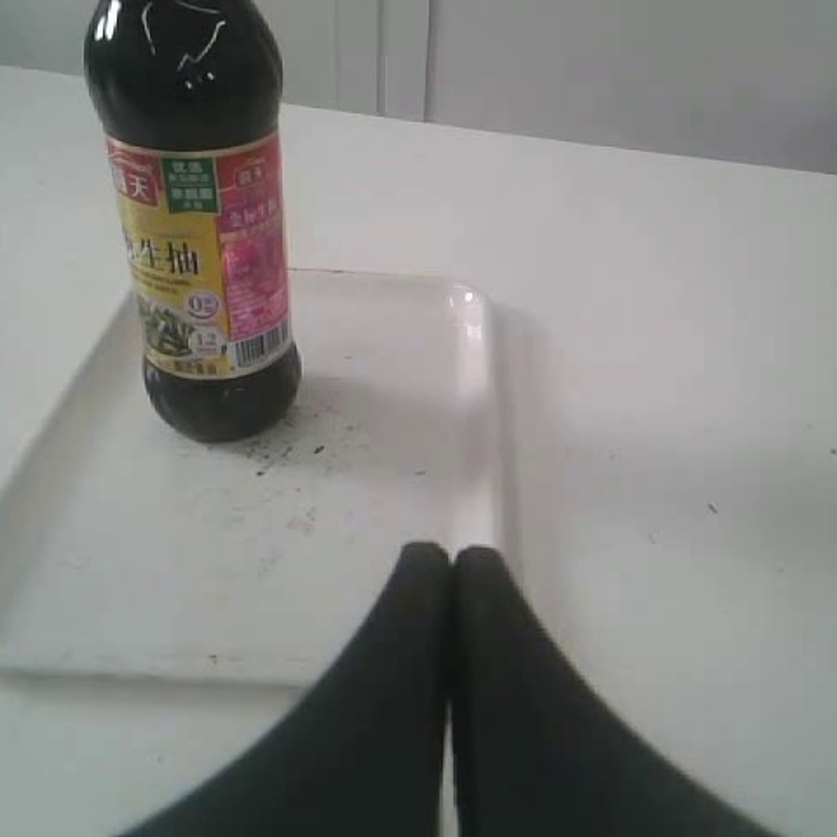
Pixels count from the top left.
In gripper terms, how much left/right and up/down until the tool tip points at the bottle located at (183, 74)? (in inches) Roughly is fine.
Left: 3 inches; up: 3 inches.
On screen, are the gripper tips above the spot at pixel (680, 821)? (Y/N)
Y.
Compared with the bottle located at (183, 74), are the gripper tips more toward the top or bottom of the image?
Bottom.
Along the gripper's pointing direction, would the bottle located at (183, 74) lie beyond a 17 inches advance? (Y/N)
N.
